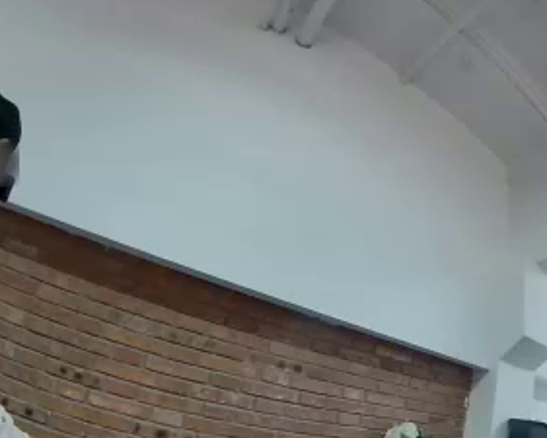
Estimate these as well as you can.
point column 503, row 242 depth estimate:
1.57 m
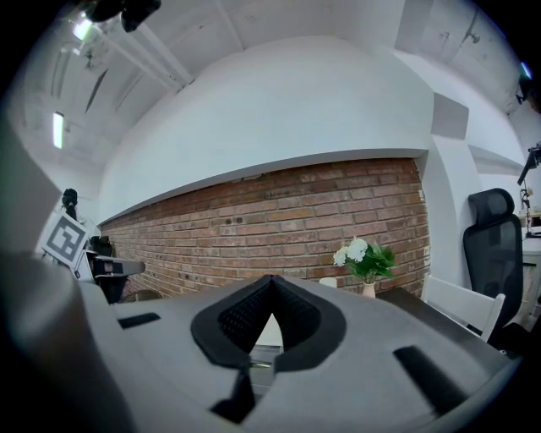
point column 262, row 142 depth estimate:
0.55 m
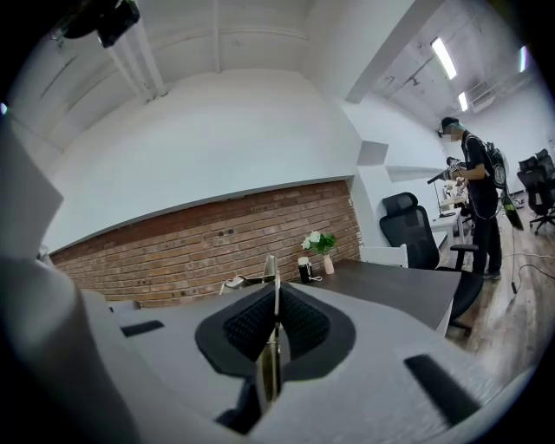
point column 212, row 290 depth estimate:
0.77 m
